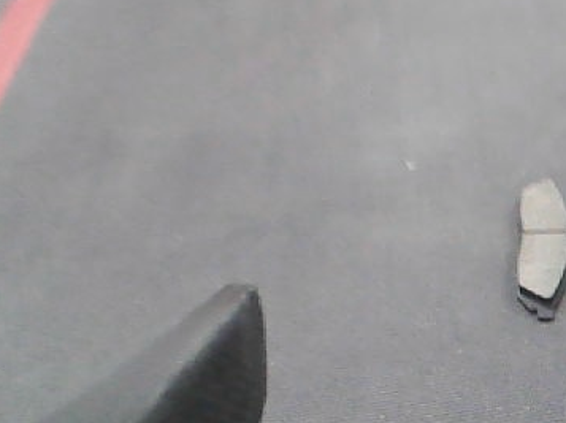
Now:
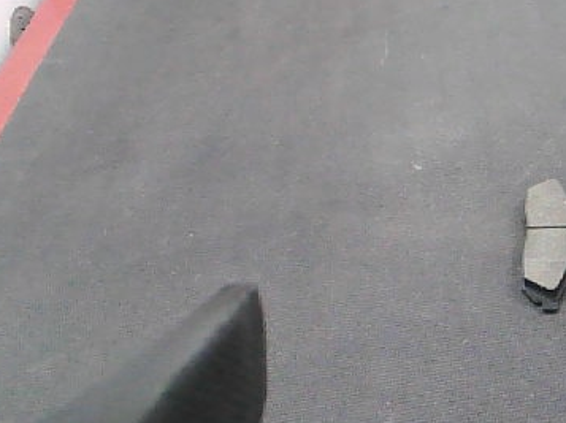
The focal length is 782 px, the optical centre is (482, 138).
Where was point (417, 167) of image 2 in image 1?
[411, 166]
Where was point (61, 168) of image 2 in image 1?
[46, 166]
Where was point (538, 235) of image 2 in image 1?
[533, 239]
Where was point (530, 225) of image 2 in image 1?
[525, 229]
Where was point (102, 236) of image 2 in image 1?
[89, 239]
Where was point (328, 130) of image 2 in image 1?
[319, 126]
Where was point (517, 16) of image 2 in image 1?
[511, 2]
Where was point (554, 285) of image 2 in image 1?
[549, 293]
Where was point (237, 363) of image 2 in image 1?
on the gripper
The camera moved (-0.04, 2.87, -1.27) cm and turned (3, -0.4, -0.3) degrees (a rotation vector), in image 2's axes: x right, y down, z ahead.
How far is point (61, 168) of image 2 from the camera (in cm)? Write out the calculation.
Match in image 1: (46, 166)
Lens distortion: small
With the camera's turn undone = (46, 166) rotated by (-3, 0.4, 0.3) degrees = (52, 205)
Disparity in y = 205 − 168 = 37 px
Pixels from centre = 205 − 138 = 67 px
Depth = (focal length × move down − pixels from centre × move ahead) ÷ disparity = (782 × 2.87 − 67 × (-1.27)) ÷ 37 = (2244.34 − (-85.09)) ÷ 37 = 2329.43 ÷ 37 = 63.0 cm
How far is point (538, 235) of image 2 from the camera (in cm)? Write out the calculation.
Match in image 1: (533, 239)
Lens distortion: small
With the camera's turn undone = (533, 239) rotated by (-3, 0.4, 0.3) degrees = (538, 281)
Disparity in y = 281 − 235 = 46 px
Pixels from centre = 281 − 138 = 143 px
Depth = (focal length × move down − pixels from centre × move ahead) ÷ disparity = (782 × 2.87 − 143 × (-1.27)) ÷ 46 = (2244.34 − (-181.61)) ÷ 46 = 2425.95 ÷ 46 = 52.7 cm
